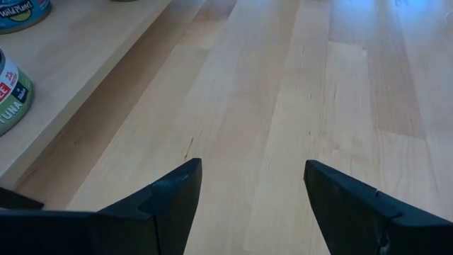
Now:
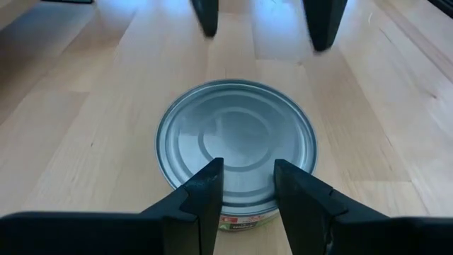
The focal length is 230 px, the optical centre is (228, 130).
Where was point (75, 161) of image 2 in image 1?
[205, 88]
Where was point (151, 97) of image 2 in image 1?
[250, 58]
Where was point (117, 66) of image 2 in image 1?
[228, 34]
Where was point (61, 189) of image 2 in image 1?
[198, 101]
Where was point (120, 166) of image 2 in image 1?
[230, 95]
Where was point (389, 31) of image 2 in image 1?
out of view
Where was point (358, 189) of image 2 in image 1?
[383, 136]
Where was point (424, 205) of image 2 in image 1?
[430, 155]
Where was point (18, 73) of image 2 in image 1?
[168, 32]
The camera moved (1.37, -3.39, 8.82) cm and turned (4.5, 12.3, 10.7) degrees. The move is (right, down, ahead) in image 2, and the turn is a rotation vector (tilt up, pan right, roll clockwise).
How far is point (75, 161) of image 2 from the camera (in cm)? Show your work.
In image 1: (205, 88)
Lens distortion: small
Without the rotation = (205, 88) rotated by (-4.5, -12.3, -10.7) degrees = (148, 115)
Disparity in x = 148 - 75 = 73 px
Pixels from centre = 148 - 228 = -80 px
Depth = (focal length × move right - pixels from centre × move ahead) / disparity = (230 × 1.37 - (-80) × 8.82) / 73 = (315.1 - (-705.6)) / 73 = 1020.7 / 73 = 14.0 cm
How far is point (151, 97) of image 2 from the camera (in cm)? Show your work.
In image 1: (250, 58)
Lens distortion: small
Without the rotation = (250, 58) rotated by (-4.5, -12.3, -10.7) degrees = (189, 79)
Disparity in x = 189 - 151 = 38 px
Pixels from centre = 189 - 228 = -39 px
Depth = (focal length × move right - pixels from centre × move ahead) / disparity = (230 × 1.37 - (-39) × 8.82) / 38 = (315.1 - (-343.98)) / 38 = 659.08 / 38 = 17.3 cm
